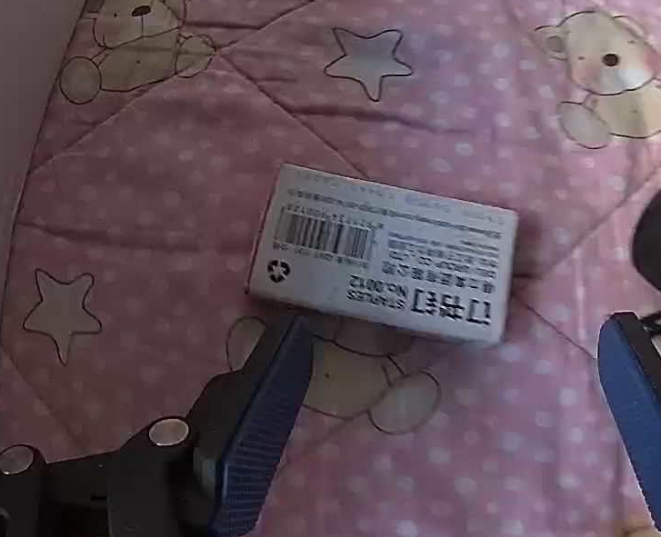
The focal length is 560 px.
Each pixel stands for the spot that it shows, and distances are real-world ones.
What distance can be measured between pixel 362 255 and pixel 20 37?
4.93 inches

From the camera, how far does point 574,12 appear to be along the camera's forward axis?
182 mm

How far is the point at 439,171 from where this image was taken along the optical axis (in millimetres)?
167

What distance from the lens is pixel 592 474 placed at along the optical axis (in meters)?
0.14

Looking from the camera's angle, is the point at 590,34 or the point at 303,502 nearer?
the point at 303,502

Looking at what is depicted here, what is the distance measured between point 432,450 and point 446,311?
4.0 centimetres

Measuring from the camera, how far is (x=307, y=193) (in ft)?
0.50

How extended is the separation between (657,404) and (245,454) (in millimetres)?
69

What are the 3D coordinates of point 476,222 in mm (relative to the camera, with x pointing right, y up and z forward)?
(40, 12, 149)

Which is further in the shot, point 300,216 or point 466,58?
point 466,58

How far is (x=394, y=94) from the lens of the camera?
174 millimetres

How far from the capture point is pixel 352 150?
6.67 inches

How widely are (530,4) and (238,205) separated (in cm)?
13.0

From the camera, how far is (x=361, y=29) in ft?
0.59

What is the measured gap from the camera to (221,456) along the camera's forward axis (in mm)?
82

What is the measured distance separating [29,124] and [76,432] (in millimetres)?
97

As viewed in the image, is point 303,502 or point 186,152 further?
point 186,152

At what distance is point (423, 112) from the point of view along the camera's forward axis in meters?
0.17

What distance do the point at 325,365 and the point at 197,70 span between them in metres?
0.10

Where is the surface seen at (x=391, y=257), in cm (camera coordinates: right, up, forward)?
(1.6, 0.3, 14.7)

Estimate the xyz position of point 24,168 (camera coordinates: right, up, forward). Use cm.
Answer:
(-10.3, 2.8, 16.4)
